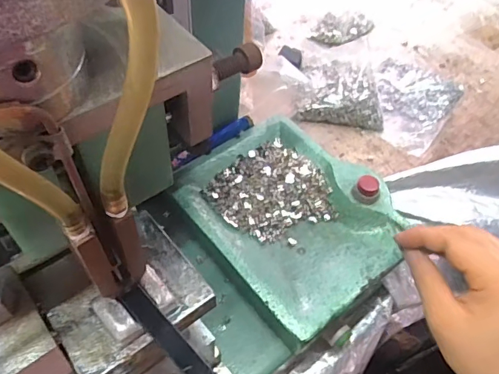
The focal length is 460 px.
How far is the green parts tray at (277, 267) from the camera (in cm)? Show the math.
Opposite edges: (219, 146), (352, 300)
Actual size: about 19.4 cm
Size in pixels = sqrt((352 - 219)^2 + (300 - 146)^2) = 203 px
Depth = focal length * actual size / size in pixels = 460 * 19.4 / 203 = 44.0 cm
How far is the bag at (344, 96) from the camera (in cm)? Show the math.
Opposite edges: (295, 117), (382, 116)
Actual size: about 12.9 cm
Size in pixels = sqrt((382 - 295)^2 + (117 - 116)^2) = 87 px
Depth = focal length * actual size / size in pixels = 460 * 12.9 / 87 = 68.2 cm
